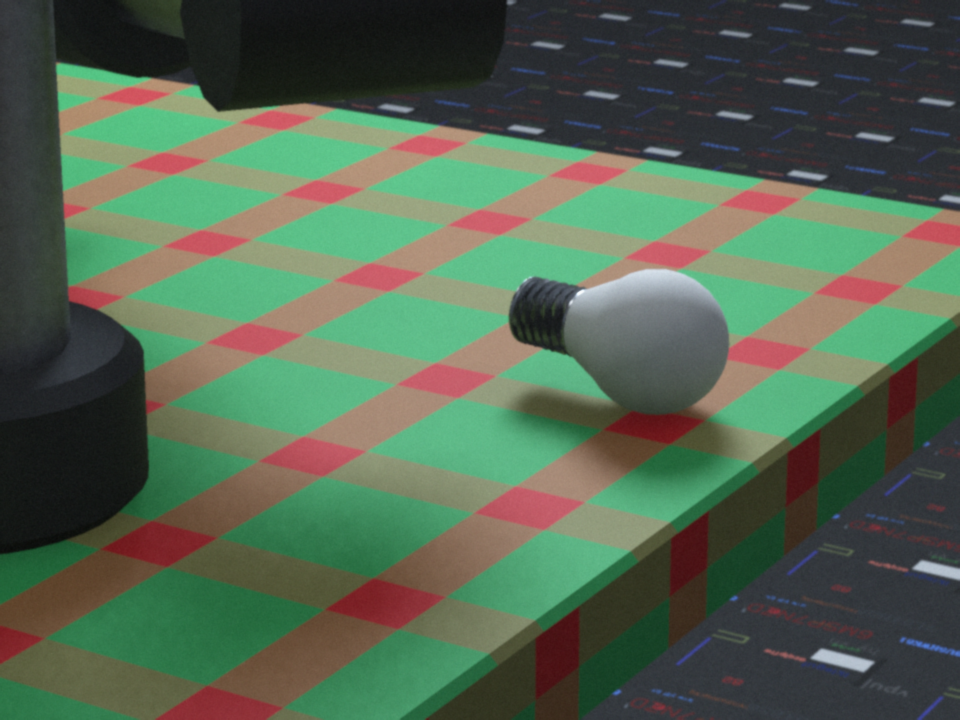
<question>Report the depth value at the bulb at (630, 335).</question>
<answer>65.7 centimeters</answer>
<question>Quick one: depth of the spot at (13, 245)?</question>
<answer>59.4 centimeters</answer>
<question>Checking: how far is the spot at (134, 326) from my camera right now?</question>
<answer>73.3 centimeters</answer>
